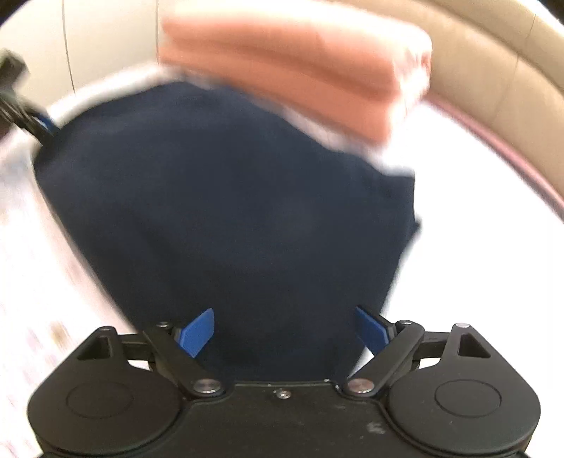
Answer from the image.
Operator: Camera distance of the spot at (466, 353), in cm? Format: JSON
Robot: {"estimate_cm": 6.9}
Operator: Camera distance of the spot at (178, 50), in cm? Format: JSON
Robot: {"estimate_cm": 43.2}
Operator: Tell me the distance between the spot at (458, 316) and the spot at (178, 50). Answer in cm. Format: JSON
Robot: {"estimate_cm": 70.0}
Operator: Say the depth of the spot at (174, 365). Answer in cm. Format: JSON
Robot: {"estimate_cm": 6.2}
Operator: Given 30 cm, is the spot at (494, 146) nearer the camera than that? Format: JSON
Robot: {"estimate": false}
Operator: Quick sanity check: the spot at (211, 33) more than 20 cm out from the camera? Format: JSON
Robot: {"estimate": true}
